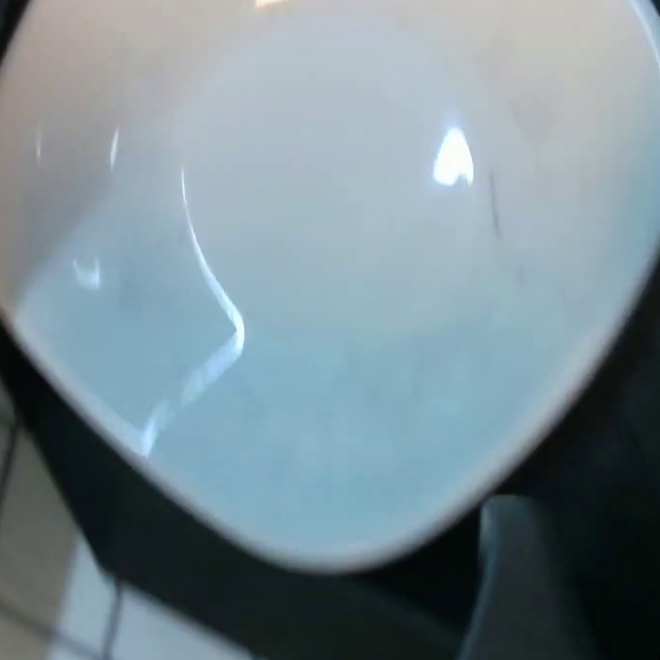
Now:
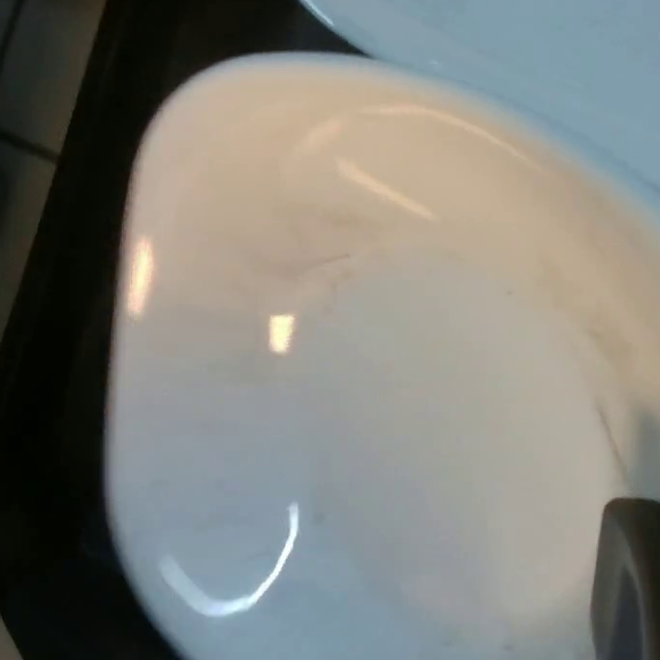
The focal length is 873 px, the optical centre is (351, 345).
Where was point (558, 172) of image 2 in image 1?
out of view
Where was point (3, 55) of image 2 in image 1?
out of view
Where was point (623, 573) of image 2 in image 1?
on the gripper
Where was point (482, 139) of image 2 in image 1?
out of view
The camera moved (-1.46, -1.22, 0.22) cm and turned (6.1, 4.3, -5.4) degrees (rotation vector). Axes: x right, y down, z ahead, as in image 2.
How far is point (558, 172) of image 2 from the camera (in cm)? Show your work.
Same point in image 1: out of view, so can't triangulate
Depth by eye: about 12.5 cm
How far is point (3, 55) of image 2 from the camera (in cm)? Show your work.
Same point in image 1: out of view, so can't triangulate
Depth by eye: about 19.3 cm
